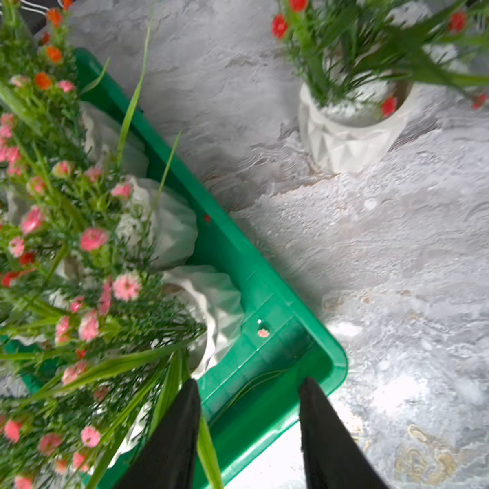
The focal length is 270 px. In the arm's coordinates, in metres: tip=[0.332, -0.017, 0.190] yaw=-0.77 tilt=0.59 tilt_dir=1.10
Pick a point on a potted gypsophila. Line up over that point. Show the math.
Potted gypsophila: at (362, 49)
Spot straight below the gripper: (289, 316)
Gap right in the image ≈ 0.055 m
Gap up in the image ≈ 0.173 m
Image right, in the arm's axes = (cos(yaw), sin(yaw)) = (cos(-0.77), sin(-0.77)) = (0.718, -0.696)
Image up, in the arm's axes = (-sin(yaw), cos(yaw)) = (0.696, 0.718)
Move = gap right × image right + gap up × image up = 0.055 × (0.718, -0.696) + 0.173 × (0.696, 0.718) = (0.160, 0.086) m
New position = tip + move = (0.332, -0.017) + (0.160, 0.086) = (0.492, 0.069) m
Distance to move = √(0.160² + 0.086²) = 0.182 m
Lined up before moving (within 0.02 m)? 0.182 ≥ 0.02, so no
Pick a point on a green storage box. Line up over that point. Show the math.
Green storage box: at (248, 388)
Spot straight below the gripper: (289, 316)
Gap right in the image ≈ -0.042 m
Gap up in the image ≈ -0.067 m
Image right, in the arm's axes = (cos(yaw), sin(yaw)) = (cos(-0.77), sin(-0.77)) = (0.718, -0.696)
Image up, in the arm's axes = (-sin(yaw), cos(yaw)) = (0.696, 0.718)
Move = gap right × image right + gap up × image up = -0.042 × (0.718, -0.696) + (-0.067) × (0.696, 0.718) = (-0.077, -0.019) m
New position = tip + move = (0.332, -0.017) + (-0.077, -0.019) = (0.255, -0.036) m
Distance to move = √((-0.077)² + (-0.019)²) = 0.079 m
Lined up before moving (within 0.02 m)? 0.079 ≥ 0.02, so no
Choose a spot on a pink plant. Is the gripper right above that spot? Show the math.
Pink plant: at (126, 284)
Spot straight below the gripper: (289, 316)
Gap right in the image ≈ -0.053 m
Gap up in the image ≈ 0.036 m
Image right, in the arm's axes = (cos(yaw), sin(yaw)) = (cos(-0.77), sin(-0.77)) = (0.718, -0.696)
Image up, in the arm's axes = (-sin(yaw), cos(yaw)) = (0.696, 0.718)
Move = gap right × image right + gap up × image up = -0.053 × (0.718, -0.696) + 0.036 × (0.696, 0.718) = (-0.013, 0.063) m
New position = tip + move = (0.332, -0.017) + (-0.013, 0.063) = (0.319, 0.046) m
Distance to move = √((-0.013)² + 0.063²) = 0.064 m
Lined up (within 0.02 m)? 0.064 ≥ 0.02, so no
